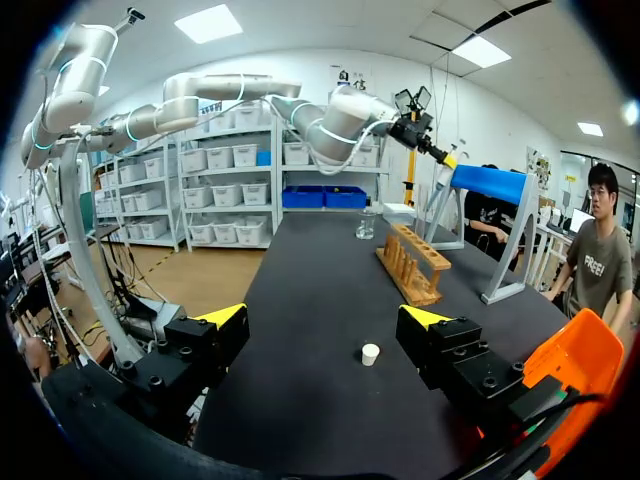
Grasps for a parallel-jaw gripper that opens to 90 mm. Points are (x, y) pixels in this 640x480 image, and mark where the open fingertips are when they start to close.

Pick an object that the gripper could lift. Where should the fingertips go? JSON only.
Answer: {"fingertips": [[353, 356], [383, 361]]}

